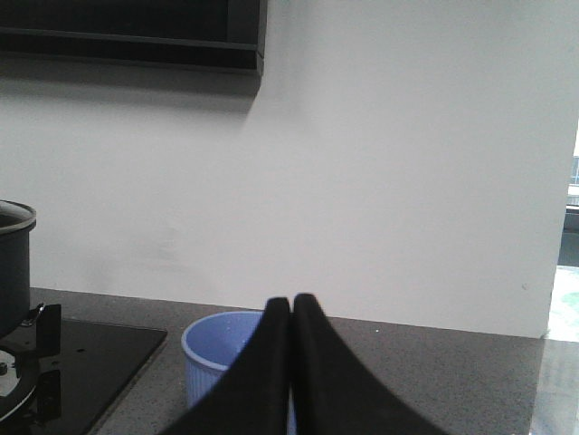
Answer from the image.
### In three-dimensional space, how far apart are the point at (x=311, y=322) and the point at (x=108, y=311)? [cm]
54.5 cm.

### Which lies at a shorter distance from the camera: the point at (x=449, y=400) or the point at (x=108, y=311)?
The point at (x=449, y=400).

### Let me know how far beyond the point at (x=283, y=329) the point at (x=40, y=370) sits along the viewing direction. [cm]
32.1 cm.

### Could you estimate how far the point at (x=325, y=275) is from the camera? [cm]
60.9 cm.

